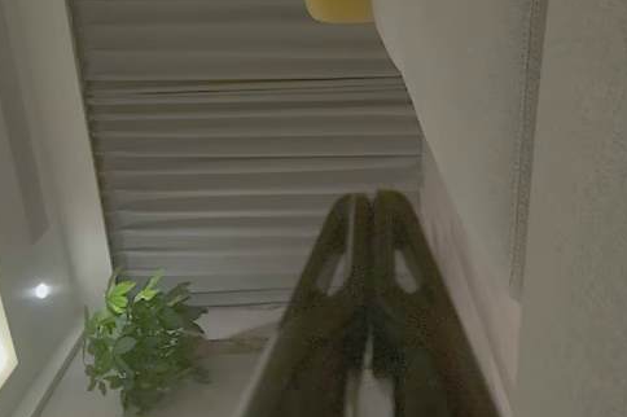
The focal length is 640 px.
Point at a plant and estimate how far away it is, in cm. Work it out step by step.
Pixel: (141, 338)
Edge pixels: (89, 383), (191, 304)
Size in the image = sqrt((191 - 89)^2 + (383 - 304)^2) = 129 px
Physical size: about 72.3 cm
Distance = focal length * physical size / size in the image = 640 * 72.3 / 129 = 358.7 cm
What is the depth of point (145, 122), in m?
3.876
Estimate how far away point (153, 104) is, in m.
3.833
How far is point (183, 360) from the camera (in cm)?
353.2
